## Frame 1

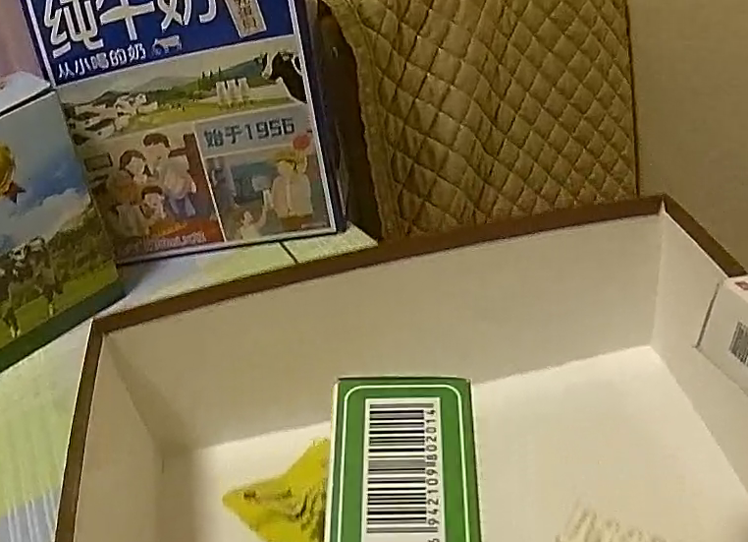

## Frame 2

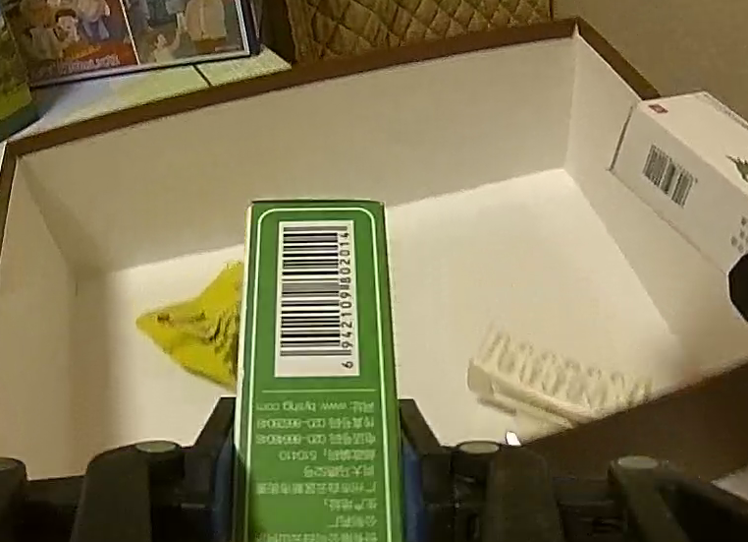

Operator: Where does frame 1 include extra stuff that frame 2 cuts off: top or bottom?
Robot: Top
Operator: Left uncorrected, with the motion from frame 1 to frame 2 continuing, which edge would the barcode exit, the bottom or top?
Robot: Top
